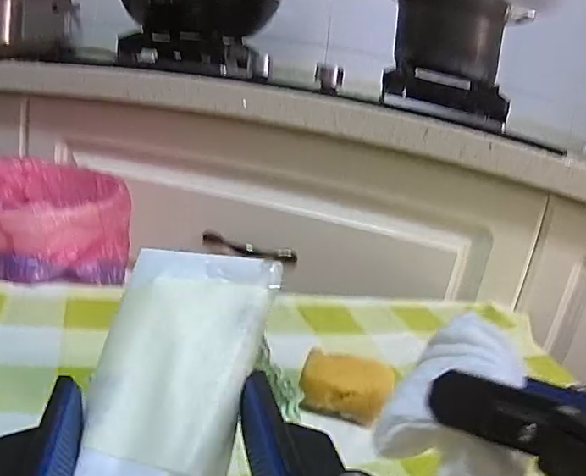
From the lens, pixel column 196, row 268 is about 0.14 meters away.
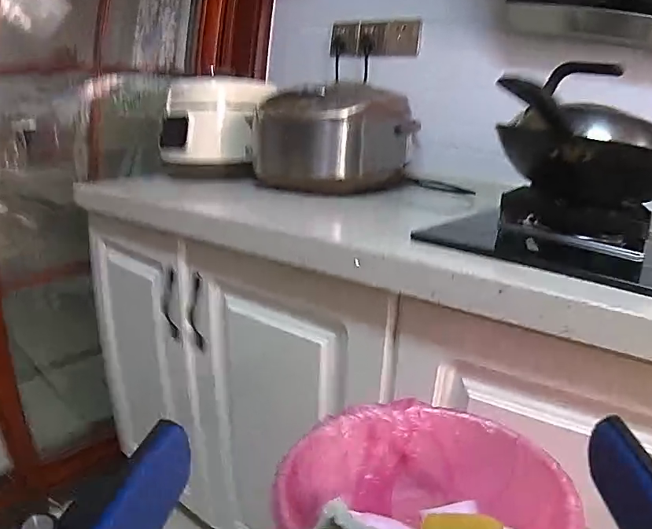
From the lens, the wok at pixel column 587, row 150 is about 0.51 meters away.
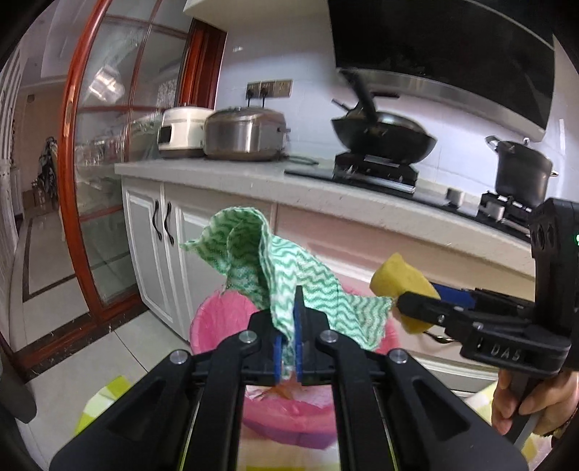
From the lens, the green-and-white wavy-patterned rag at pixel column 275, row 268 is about 0.09 meters away.
